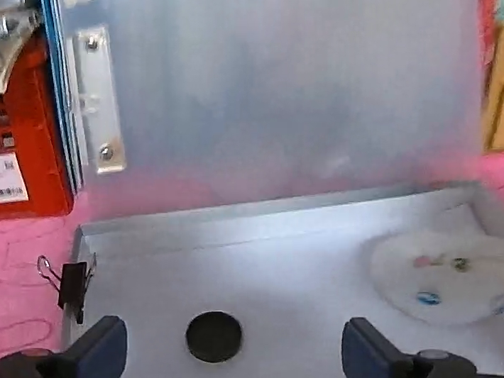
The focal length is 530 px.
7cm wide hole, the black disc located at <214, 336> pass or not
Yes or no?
Yes.
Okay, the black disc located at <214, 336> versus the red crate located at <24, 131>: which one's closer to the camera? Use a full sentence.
Between the black disc located at <214, 336> and the red crate located at <24, 131>, the lens is nearest to the black disc.
